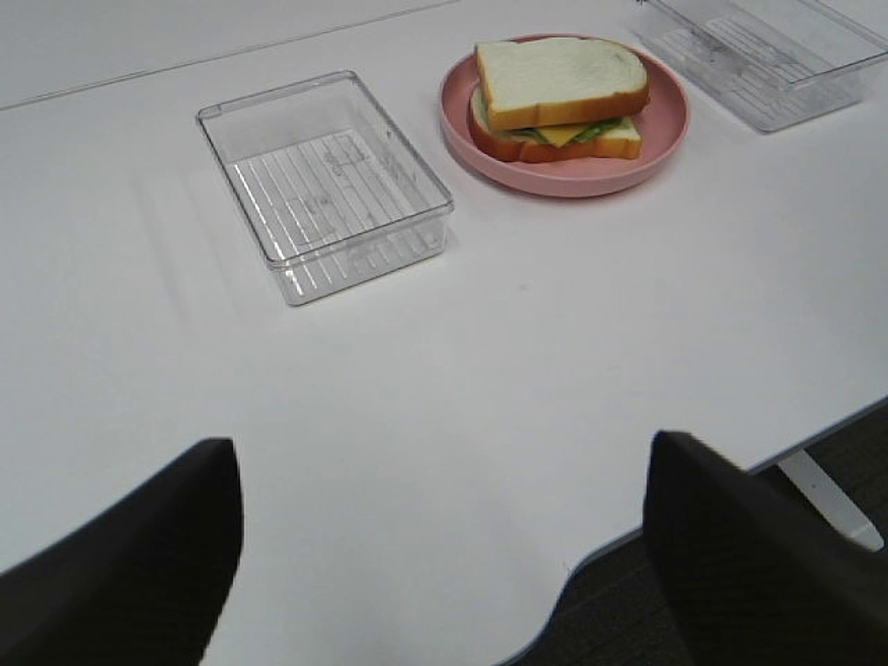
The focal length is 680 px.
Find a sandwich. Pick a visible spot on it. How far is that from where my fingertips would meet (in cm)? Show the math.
Where the fingertips would meet: pixel (441, 482), depth: about 12.1 cm
Sandwich: pixel (552, 97), depth: about 53.4 cm
Forward = object depth - fingertip depth = 53.4 - 12.1 = 41.3 cm
Right of the fingertips: about 8.7 cm
Down from the fingertips: about -19.1 cm
Distance = sqrt(forward^2 + right^2 + down^2) = sqrt(41.3^2 + 8.7^2 + (-19.1)^2) = 46.3 cm
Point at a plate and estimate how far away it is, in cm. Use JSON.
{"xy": [587, 176], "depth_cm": 55.3}
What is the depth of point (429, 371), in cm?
43.6
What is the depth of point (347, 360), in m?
0.441
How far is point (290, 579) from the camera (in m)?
0.351
